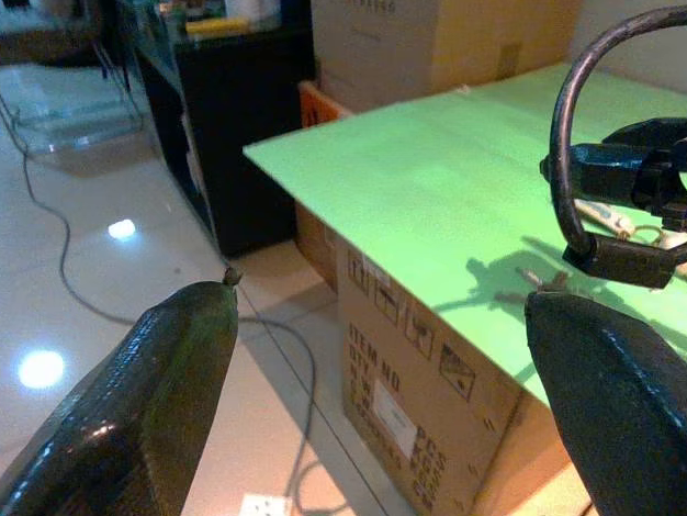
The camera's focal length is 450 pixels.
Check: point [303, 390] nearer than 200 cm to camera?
Yes.
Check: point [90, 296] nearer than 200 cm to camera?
Yes.
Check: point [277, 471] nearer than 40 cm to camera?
No.
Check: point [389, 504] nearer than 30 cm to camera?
No.
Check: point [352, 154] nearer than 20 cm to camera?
No.
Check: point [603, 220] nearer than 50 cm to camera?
Yes.
